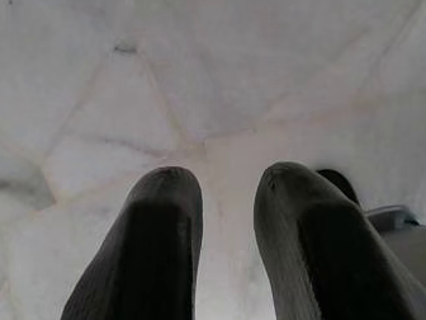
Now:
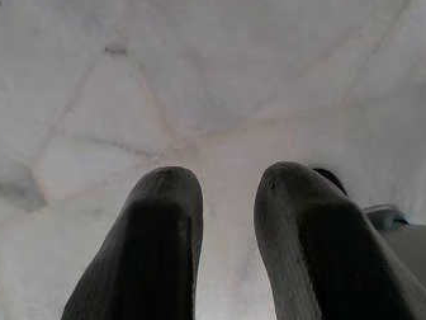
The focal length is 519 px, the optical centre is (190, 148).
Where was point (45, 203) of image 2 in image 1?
[53, 201]
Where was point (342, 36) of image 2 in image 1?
[353, 36]
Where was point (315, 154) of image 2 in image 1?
[324, 155]
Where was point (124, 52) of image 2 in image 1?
[134, 51]
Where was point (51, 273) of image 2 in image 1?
[59, 271]
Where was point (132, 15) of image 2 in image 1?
[142, 15]
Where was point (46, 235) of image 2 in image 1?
[54, 233]
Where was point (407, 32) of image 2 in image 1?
[419, 33]
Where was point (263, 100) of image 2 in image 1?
[272, 100]
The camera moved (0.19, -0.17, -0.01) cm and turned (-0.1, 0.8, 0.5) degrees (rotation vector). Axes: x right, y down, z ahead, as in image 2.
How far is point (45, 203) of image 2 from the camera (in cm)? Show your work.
Same point in image 1: (53, 201)
Lens distortion: small
Corrected for the turn = (53, 201) rotated by (0.1, -0.8, -0.5) degrees = (46, 202)
Parallax in x = 46 − 45 = 1 px, too small to triangulate
Depth by eye ≈ 72.8 cm
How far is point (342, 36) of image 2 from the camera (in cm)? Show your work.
Same point in image 1: (353, 36)
Lens distortion: small
Corrected for the turn = (353, 36) rotated by (0.1, -0.8, -0.5) degrees = (344, 34)
Parallax in x = 344 − 342 = 2 px, too small to triangulate
Depth by eye ≈ 65.2 cm
